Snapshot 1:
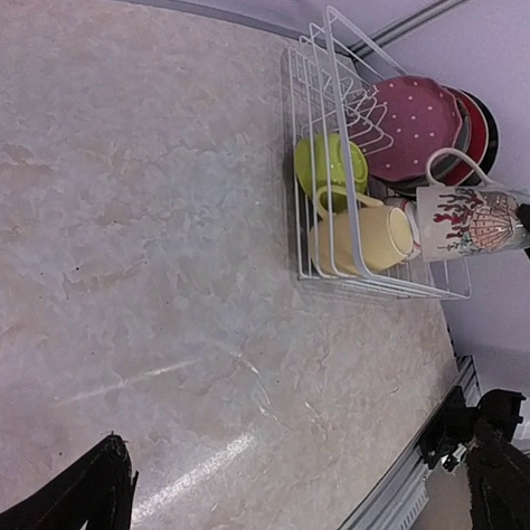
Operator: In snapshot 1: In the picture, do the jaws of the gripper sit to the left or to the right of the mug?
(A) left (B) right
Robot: A
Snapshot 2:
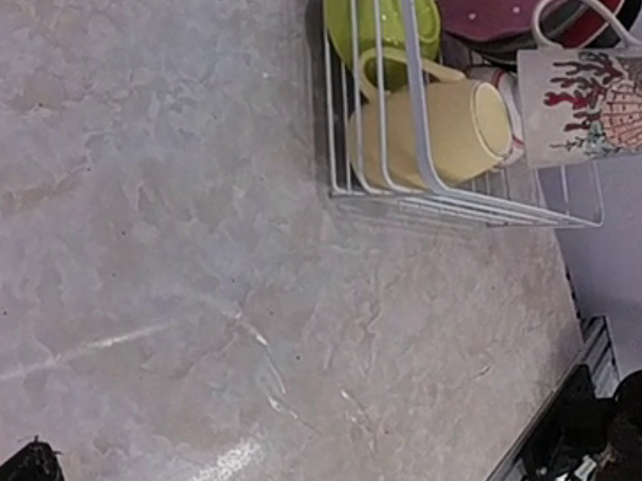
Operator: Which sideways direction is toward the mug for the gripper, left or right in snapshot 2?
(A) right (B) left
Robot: A
